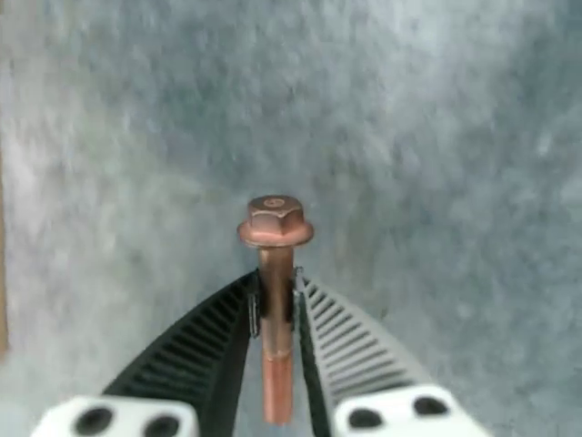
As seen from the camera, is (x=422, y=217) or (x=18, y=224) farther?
(x=18, y=224)

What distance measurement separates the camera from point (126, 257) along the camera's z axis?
160mm

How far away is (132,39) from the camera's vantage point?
0.13m

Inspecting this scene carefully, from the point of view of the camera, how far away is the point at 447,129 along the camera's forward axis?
12.4cm

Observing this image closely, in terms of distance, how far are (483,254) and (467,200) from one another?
0.02m

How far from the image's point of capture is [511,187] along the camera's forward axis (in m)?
0.12

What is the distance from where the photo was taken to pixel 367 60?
4.78 inches

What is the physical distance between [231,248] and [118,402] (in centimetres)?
8.0

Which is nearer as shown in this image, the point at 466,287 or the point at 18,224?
the point at 466,287

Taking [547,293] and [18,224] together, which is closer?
[547,293]

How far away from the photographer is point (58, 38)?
5.36 inches

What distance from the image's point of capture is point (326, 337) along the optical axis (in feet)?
0.32

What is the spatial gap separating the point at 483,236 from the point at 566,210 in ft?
0.08

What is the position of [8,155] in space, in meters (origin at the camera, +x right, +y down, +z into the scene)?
(-0.100, -0.023, 0.146)

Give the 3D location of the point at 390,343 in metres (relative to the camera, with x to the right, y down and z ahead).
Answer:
(0.023, 0.028, 0.094)

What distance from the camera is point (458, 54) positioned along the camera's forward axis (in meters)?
0.12
